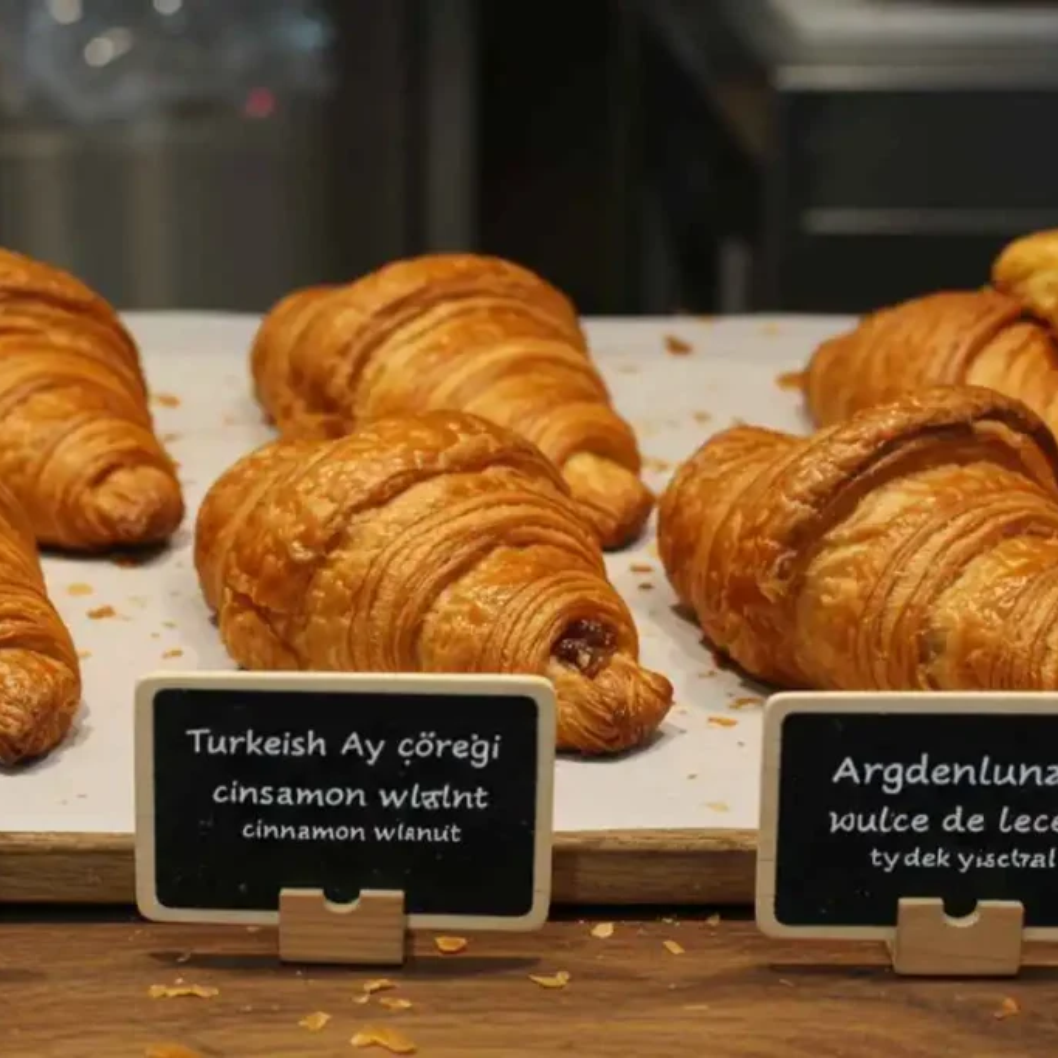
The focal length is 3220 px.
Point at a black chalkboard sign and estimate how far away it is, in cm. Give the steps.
Position in the image: (346, 795)
Opposite edges: (140, 792), (549, 798)
Span in the image = sqrt((549 - 140)**2 + (798 - 792)**2) = 409 px
Actual span ~ 9.3 cm
Distance from the camera = focal length * actual span / span in the image = 3220 * 9.3 / 409 = 73.2 cm
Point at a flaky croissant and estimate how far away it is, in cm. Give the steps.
Position in the image: (423, 570)
Opposite edges: (209, 499), (671, 688)
Span in the image = sqrt((671 - 209)**2 + (688 - 499)**2) = 499 px
Actual span ~ 13.2 cm
Distance from the camera = focal length * actual span / span in the image = 3220 * 13.2 / 499 = 85.2 cm
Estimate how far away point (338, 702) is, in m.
0.729
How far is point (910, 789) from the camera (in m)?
0.728
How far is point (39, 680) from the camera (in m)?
0.824
